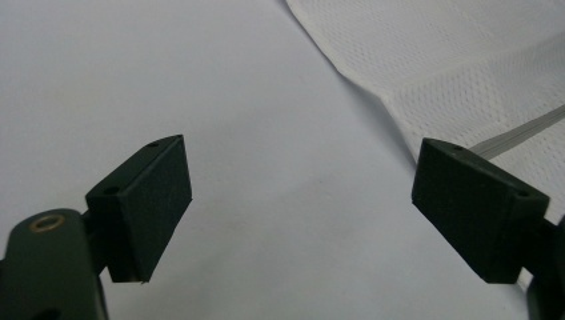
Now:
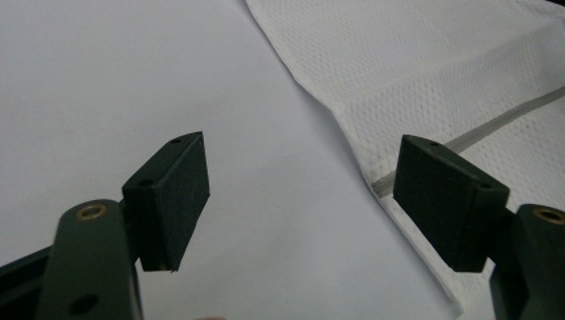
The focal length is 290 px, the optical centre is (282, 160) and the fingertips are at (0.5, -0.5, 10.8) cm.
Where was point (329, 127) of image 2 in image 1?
[378, 115]
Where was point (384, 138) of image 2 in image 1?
[437, 125]
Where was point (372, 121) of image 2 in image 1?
[422, 109]
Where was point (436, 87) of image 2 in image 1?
[487, 77]
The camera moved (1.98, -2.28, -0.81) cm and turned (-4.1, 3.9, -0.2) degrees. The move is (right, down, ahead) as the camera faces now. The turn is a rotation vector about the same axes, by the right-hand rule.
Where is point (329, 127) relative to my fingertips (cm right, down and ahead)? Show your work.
In image 1: (378, 115)
Lens distortion: small
With the camera's turn undone = (378, 115) rotated by (4.1, -3.9, 0.2) degrees = (358, 95)
Disparity in y = 95 - 127 = -32 px
Pixels from centre = 95 - 160 = -65 px
Depth = (focal length * move down - pixels from centre * move ahead) / disparity = (290 * (-2.28) - (-65) * (-0.81)) / (-32) = (-661.2 - 52.65) / (-32) = -713.85 / (-32) = 22.3 cm
Right of the camera = (x - centre x) * depth / focal length = (329 - 282) * 22.3 / 290 = 3.6 cm
Down from the camera = (y - centre y) * depth / focal length = (127 - 160) * 22.3 / 290 = -2.5 cm
Offset = (right, down, depth) - fingertips = (3.6, -2.5, 22.3) - (0.5, -0.5, 10.8) = (3.1, -2.0, 11.5) cm
Between the fingers? no
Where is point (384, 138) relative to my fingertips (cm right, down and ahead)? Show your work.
In image 1: (437, 125)
Lens distortion: small
With the camera's turn undone = (437, 125) rotated by (4.1, -3.9, 0.2) degrees = (414, 106)
Disparity in y = 106 - 138 = -32 px
Pixels from centre = 106 - 160 = -54 px
Depth = (focal length * move down - pixels from centre * move ahead) / disparity = (290 * (-2.28) - (-54) * (-0.81)) / (-32) = (-661.2 - 43.74) / (-32) = -704.94 / (-32) = 22.0 cm
Right of the camera = (x - centre x) * depth / focal length = (384 - 282) * 22.0 / 290 = 7.7 cm
Down from the camera = (y - centre y) * depth / focal length = (138 - 160) * 22.0 / 290 = -1.7 cm
Offset = (right, down, depth) - fingertips = (7.7, -1.7, 22.0) - (0.5, -0.5, 10.8) = (7.2, -1.2, 11.2) cm
Between the fingers? no
